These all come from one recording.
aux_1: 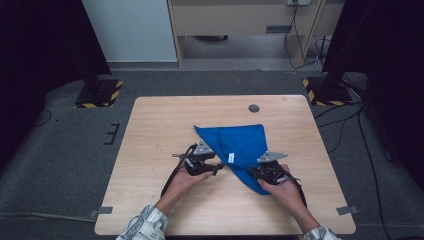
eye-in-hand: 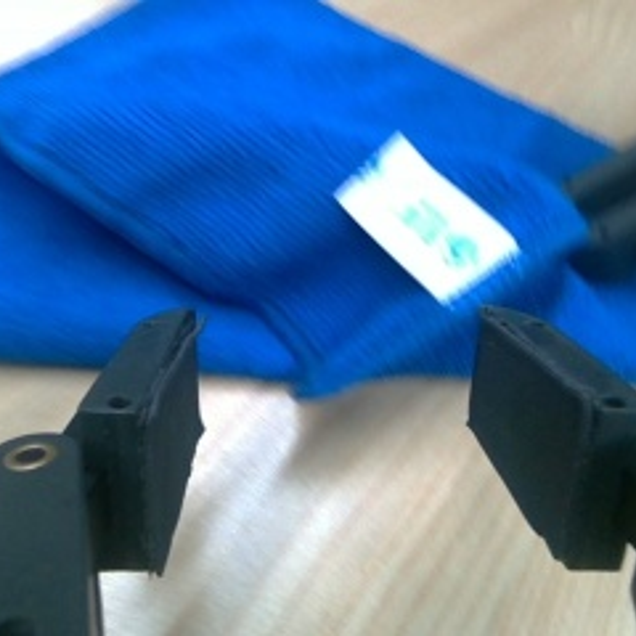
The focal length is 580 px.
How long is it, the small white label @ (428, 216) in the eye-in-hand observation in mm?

48 millimeters

